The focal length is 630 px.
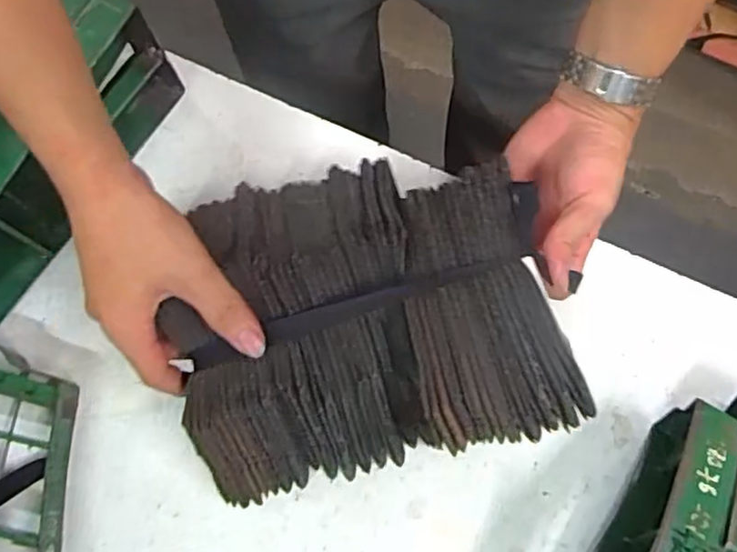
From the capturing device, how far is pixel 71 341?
0.49 meters

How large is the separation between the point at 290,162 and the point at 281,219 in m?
0.13

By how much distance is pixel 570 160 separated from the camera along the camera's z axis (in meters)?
0.42

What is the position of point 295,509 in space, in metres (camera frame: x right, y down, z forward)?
(-0.051, 0.164, 0.444)

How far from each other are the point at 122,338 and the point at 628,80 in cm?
35.0

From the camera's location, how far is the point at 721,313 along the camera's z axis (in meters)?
0.48

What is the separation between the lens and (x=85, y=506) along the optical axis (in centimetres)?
45.2

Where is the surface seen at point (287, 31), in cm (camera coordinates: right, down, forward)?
(-7.7, -23.2, 60.4)

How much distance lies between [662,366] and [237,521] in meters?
0.33

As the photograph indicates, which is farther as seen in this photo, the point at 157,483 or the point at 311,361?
the point at 157,483

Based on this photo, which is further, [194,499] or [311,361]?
[194,499]

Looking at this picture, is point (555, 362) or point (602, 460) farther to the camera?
point (602, 460)

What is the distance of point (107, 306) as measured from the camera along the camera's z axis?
0.38m

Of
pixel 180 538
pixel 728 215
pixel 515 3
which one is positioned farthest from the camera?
pixel 728 215

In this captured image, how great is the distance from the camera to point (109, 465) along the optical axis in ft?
1.50

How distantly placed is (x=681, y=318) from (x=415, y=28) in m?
0.99

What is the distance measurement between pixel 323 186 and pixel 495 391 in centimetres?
18.2

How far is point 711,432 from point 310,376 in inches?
9.70

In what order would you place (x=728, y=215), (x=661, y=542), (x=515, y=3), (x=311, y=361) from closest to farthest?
(x=661, y=542)
(x=311, y=361)
(x=515, y=3)
(x=728, y=215)

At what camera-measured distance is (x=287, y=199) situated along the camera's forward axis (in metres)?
0.43

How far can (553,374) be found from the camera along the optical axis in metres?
0.35

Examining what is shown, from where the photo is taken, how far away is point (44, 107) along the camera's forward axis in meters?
0.34

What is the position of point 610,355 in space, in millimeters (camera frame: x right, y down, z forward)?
(183, 60, 478)
